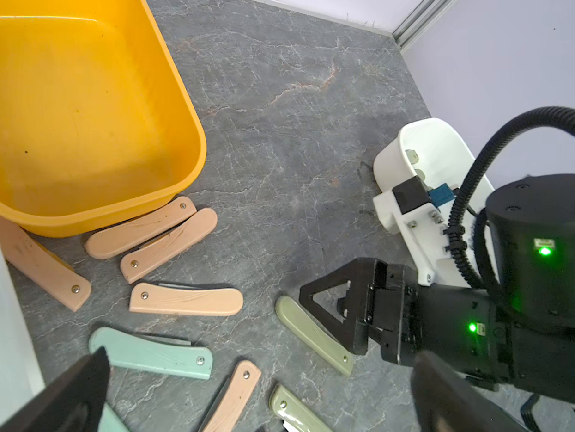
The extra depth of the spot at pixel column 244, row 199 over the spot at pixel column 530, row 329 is 158mm.
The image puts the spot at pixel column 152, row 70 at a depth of 291mm.
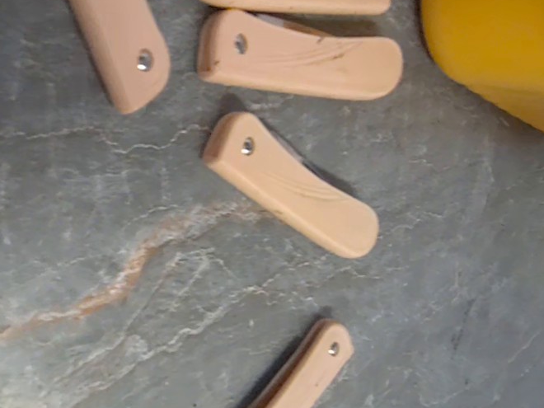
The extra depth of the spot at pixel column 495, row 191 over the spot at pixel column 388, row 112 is 96mm.
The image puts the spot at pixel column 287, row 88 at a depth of 207mm.
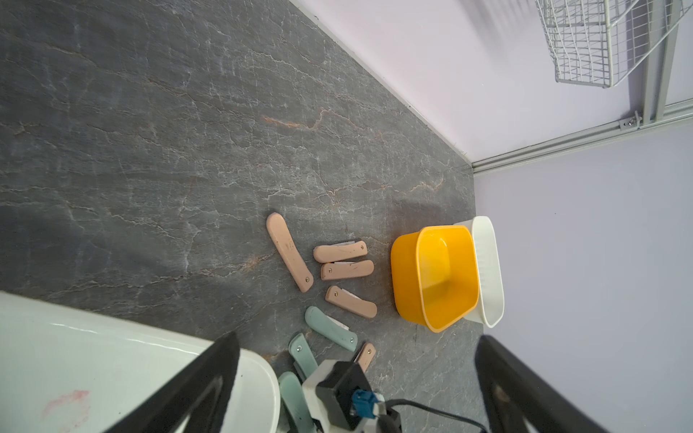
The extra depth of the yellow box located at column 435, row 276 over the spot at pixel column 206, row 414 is 457mm.
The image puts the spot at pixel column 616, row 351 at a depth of 567mm.
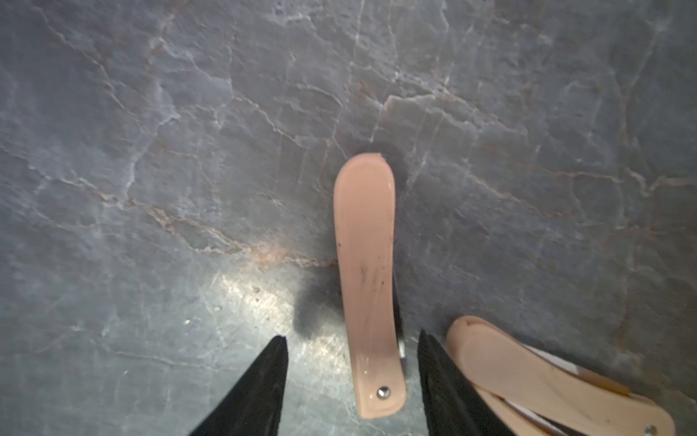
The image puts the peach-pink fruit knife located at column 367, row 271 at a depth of 88mm.
